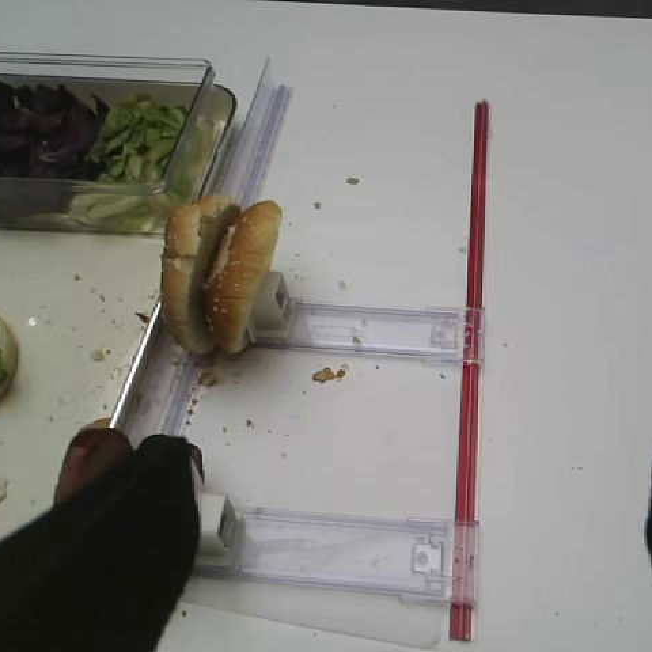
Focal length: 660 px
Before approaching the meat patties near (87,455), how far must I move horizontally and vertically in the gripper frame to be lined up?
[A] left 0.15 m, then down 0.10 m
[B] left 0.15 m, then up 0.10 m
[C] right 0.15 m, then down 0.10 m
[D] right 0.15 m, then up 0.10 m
A
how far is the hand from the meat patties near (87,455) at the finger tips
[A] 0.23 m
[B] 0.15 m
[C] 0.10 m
A
